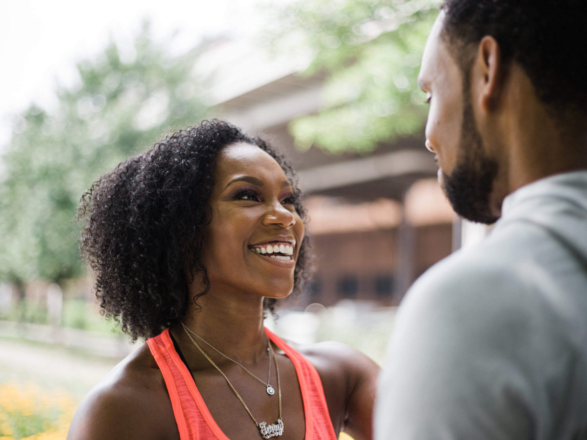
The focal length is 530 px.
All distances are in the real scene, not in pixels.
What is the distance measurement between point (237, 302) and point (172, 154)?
711 millimetres

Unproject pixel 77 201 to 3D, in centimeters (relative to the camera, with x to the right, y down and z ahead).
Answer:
(-374, -32, 926)

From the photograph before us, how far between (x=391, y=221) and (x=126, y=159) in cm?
2328

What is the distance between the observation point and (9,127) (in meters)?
8.48

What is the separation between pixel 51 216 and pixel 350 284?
20189 millimetres

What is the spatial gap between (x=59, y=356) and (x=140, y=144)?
12.5ft

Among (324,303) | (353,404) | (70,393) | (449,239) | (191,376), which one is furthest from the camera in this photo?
(324,303)

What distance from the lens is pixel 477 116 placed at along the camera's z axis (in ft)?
3.38

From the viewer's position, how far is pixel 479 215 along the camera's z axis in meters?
1.13

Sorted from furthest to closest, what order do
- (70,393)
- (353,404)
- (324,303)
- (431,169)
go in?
1. (324,303)
2. (431,169)
3. (70,393)
4. (353,404)

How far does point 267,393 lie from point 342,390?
1.19 feet

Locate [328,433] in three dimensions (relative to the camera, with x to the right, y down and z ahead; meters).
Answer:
(0.13, 0.81, 2.02)

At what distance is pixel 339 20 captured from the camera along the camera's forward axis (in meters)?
4.96

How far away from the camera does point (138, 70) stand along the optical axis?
10254mm

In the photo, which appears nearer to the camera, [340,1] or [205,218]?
[205,218]

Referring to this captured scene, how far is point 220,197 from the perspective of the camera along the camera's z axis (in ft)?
6.92

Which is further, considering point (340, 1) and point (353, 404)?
point (340, 1)

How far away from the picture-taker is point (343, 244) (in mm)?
27756

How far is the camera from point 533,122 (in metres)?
0.99

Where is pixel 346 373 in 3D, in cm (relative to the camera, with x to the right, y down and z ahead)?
(23, 66, 230)

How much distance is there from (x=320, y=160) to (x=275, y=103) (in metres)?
6.83

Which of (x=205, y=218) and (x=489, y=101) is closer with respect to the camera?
(x=489, y=101)

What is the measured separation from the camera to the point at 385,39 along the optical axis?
5336mm
